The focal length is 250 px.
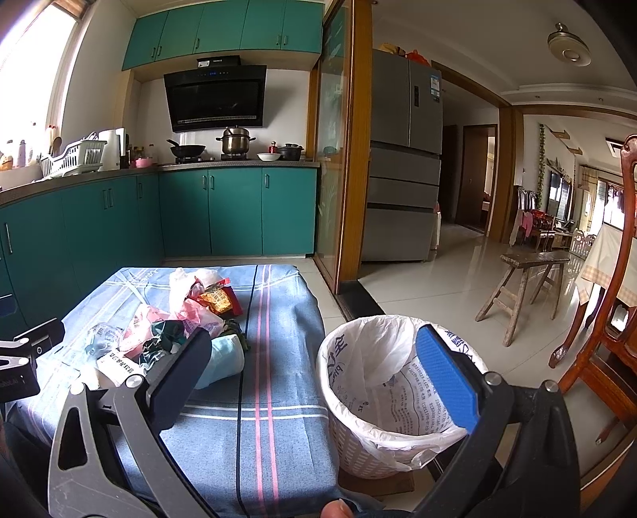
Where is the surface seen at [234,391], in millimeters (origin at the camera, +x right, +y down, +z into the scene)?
(-98, 160, 253)

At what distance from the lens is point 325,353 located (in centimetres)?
34.2

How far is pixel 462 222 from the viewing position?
13.867 ft

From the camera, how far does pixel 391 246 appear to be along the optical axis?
198.3 cm

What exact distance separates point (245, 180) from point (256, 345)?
161.8cm

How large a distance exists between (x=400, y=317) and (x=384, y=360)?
0.309 ft

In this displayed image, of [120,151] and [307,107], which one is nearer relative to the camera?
[120,151]

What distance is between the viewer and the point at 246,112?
73.23 inches

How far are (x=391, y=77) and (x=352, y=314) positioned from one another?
5.829 feet

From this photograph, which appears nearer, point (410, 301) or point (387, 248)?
point (410, 301)

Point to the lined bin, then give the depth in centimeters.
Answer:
(382,418), 41.9 centimeters

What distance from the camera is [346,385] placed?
411 mm

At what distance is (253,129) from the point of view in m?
2.039

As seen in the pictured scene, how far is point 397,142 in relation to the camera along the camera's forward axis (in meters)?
1.681

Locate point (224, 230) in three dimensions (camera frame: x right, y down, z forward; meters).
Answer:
(-0.712, -0.223, 1.819)

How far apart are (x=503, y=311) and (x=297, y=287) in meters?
1.572

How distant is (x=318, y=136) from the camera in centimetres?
188.2

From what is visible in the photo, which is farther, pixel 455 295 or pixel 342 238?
pixel 455 295
